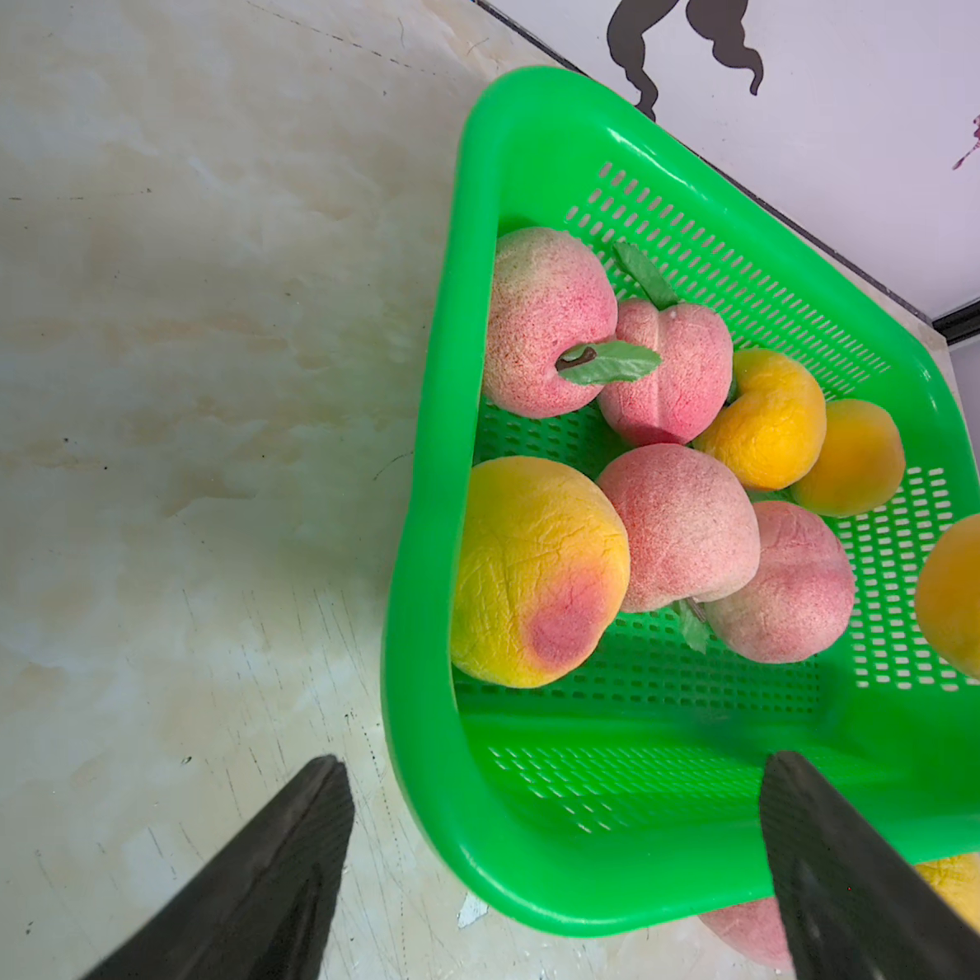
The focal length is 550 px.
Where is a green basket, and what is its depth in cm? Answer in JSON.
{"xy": [579, 788], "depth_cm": 18.4}
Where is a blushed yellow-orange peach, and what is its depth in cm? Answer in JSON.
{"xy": [546, 550], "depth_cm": 17.1}
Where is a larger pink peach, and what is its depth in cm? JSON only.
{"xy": [551, 303], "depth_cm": 20.7}
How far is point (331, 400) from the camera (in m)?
0.223
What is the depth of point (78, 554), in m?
0.166
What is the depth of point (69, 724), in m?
0.156
